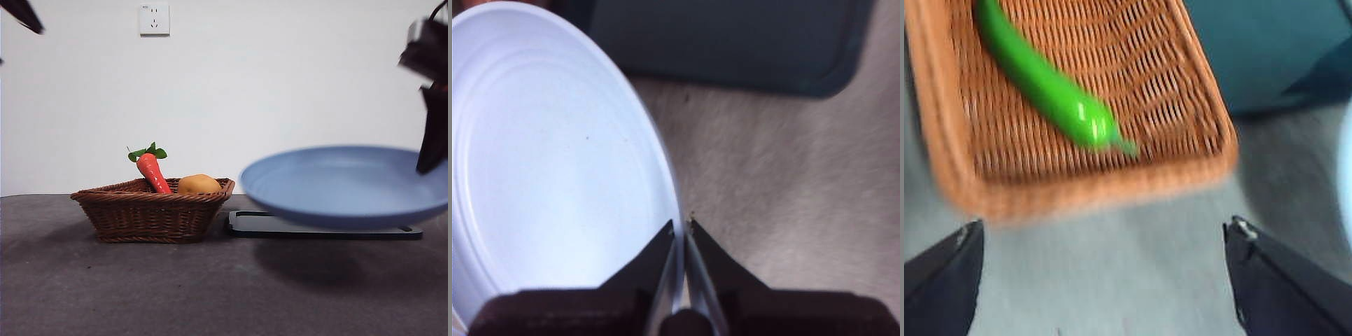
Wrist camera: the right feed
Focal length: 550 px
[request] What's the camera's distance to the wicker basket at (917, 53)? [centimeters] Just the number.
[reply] 30.2
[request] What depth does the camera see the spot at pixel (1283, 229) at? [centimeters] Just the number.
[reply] 43.4
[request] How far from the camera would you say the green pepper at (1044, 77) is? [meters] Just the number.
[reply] 0.353
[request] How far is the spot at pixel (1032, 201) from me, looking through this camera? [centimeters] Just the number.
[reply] 29.2
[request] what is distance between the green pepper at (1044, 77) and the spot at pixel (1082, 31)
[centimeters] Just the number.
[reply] 8.2
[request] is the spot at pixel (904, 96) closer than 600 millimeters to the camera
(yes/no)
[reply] yes
